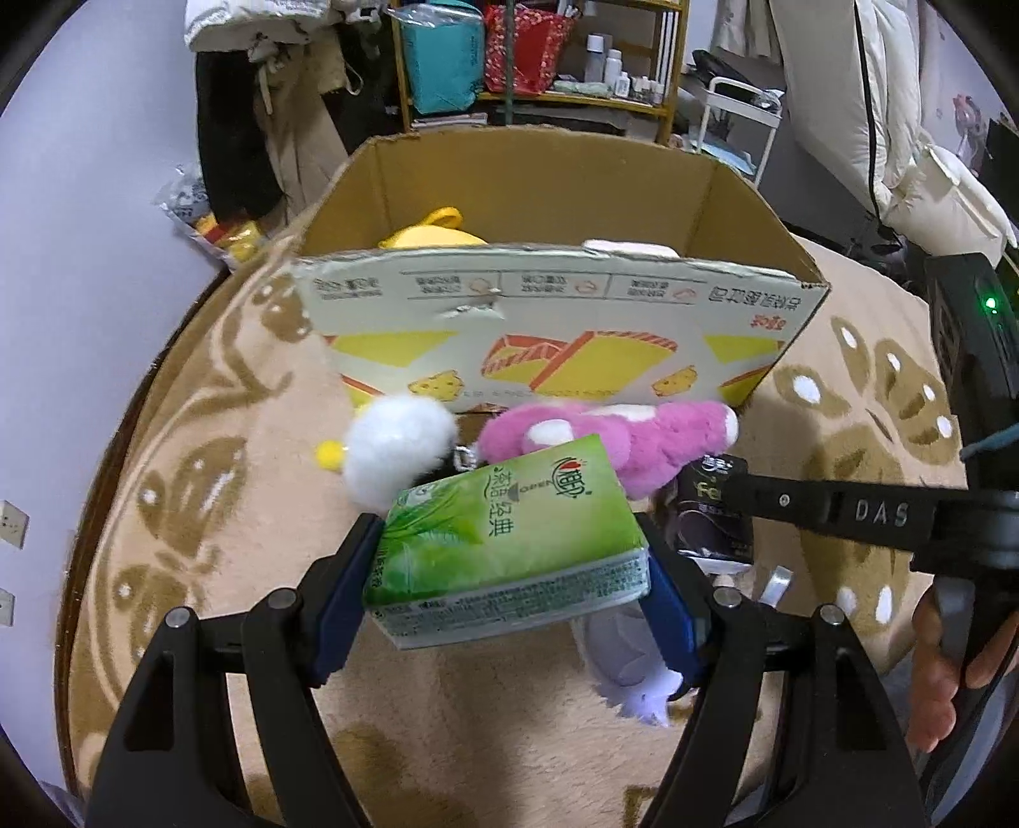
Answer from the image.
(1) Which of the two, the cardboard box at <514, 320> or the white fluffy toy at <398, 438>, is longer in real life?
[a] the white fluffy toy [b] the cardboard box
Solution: [b]
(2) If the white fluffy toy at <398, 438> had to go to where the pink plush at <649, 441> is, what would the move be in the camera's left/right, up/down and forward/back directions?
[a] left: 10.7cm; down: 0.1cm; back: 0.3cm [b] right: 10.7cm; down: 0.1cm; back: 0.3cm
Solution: [b]
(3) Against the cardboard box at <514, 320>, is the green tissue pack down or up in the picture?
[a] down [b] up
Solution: [a]
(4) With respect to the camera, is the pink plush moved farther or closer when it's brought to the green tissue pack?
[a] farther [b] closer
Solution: [b]
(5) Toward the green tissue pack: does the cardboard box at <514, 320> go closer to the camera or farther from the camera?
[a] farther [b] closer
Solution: [b]
